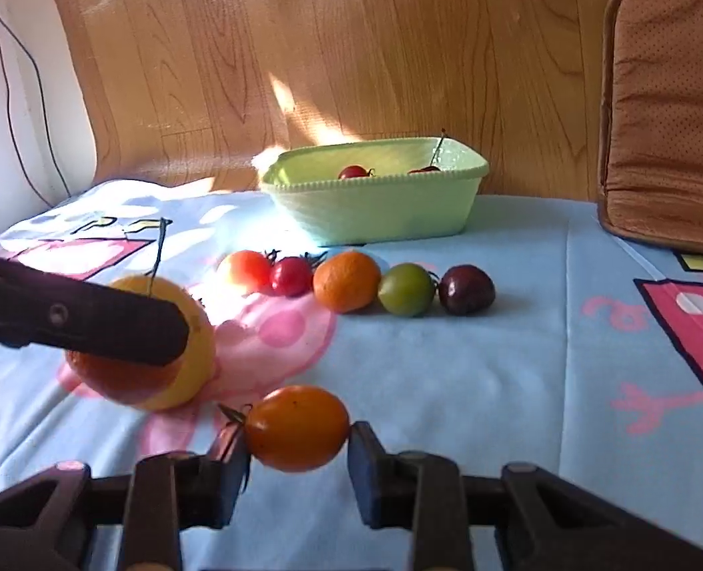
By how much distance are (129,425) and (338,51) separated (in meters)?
0.433

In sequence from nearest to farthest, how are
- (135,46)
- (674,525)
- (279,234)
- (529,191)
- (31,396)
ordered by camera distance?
(674,525)
(31,396)
(279,234)
(529,191)
(135,46)

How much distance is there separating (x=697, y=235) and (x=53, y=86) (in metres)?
0.867

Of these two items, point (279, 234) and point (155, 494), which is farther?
point (279, 234)

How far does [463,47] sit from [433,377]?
14.48 inches

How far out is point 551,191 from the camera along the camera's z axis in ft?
1.572

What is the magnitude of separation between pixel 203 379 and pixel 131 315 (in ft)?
0.373

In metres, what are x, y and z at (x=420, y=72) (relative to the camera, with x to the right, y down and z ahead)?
(0.075, -0.220, 0.480)

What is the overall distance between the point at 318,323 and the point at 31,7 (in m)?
0.748

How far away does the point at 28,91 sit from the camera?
672 mm

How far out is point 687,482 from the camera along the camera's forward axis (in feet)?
0.473

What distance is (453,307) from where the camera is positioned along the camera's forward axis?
26.2 cm

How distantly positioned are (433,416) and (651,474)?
9.4cm

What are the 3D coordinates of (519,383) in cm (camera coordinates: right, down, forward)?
(7.6, 4.2, 21.1)

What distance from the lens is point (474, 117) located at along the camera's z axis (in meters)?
0.486

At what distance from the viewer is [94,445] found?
20.0cm

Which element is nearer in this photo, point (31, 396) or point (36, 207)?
point (31, 396)

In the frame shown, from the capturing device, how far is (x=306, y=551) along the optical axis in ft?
0.486

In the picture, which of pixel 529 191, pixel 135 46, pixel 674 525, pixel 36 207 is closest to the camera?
pixel 674 525

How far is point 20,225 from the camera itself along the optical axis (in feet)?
1.833

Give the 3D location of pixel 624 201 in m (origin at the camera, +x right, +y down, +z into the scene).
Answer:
(0.253, -0.079, 0.407)

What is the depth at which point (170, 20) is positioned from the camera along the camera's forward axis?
0.541 meters
